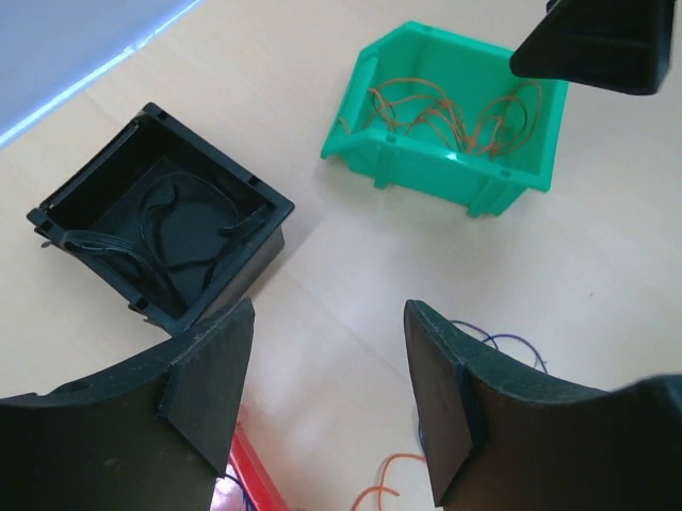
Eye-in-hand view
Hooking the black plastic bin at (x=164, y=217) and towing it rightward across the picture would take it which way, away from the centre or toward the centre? toward the centre
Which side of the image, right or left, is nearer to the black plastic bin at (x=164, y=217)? left
